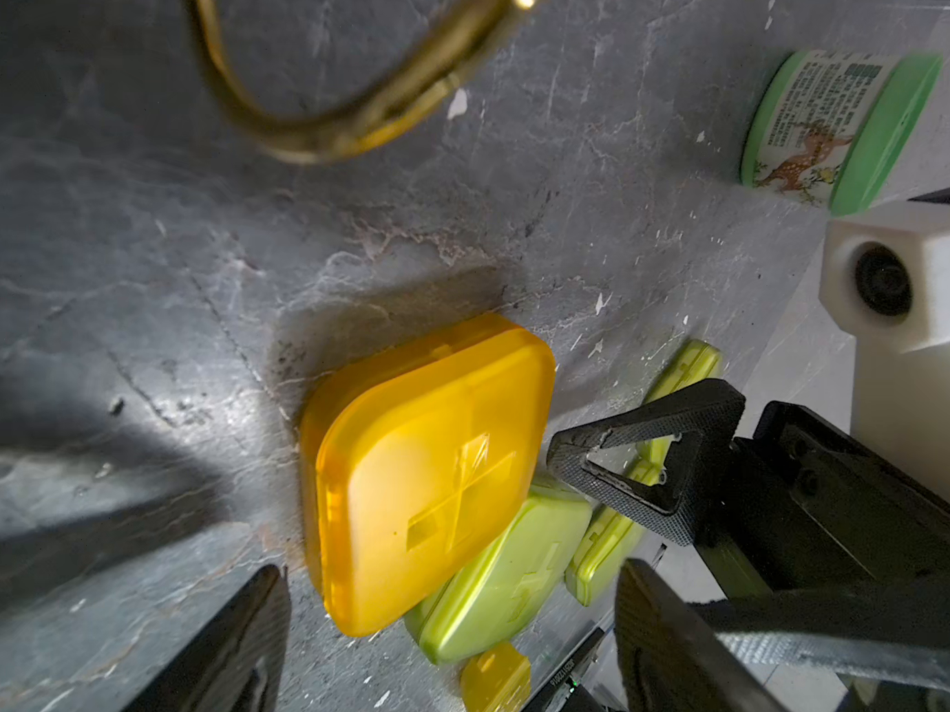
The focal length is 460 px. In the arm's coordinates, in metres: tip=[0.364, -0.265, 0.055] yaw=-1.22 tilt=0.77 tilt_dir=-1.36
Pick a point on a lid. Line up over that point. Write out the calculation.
Lid: pixel (423, 424)
Where the gripper would land: (398, 536)
Error right in the picture ≈ 0.010 m
Error up in the picture ≈ 0.026 m
Picture right, in the arm's axes = (cos(yaw), sin(yaw)) = (cos(-1.22), sin(-1.22)) = (0.344, -0.939)
Picture up, in the arm's axes = (-sin(yaw), cos(yaw)) = (0.939, 0.344)
Move = error right · picture right + error up · picture up = 0.010 · (0.344, -0.939) + 0.026 · (0.939, 0.344) = (0.028, 0.000) m
New position = tip + move = (0.364, -0.265) + (0.028, 0.000) = (0.392, -0.265) m
Length of the move = √(0.028² + 0.000²) = 0.028 m
Lined up before moving (within 0.02 m)? 0.028 ≥ 0.02, so no
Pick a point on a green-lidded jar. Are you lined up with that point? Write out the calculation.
Green-lidded jar: pixel (840, 105)
Where the gripper would land: (398, 536)
Error right in the picture ≈ 0.227 m
Error up in the picture ≈ 0.066 m
Picture right, in the arm's axes = (cos(yaw), sin(yaw)) = (cos(-1.22), sin(-1.22)) = (0.344, -0.939)
Picture up, in the arm's axes = (-sin(yaw), cos(yaw)) = (0.939, 0.344)
Move = error right · picture right + error up · picture up = 0.227 · (0.344, -0.939) + 0.066 · (0.939, 0.344) = (0.140, -0.190) m
New position = tip + move = (0.364, -0.265) + (0.140, -0.190) = (0.504, -0.455) m
Length of the move = √(0.140² + (-0.190)²) = 0.236 m
Lined up (within 0.02 m)? 0.236 ≥ 0.02, so no
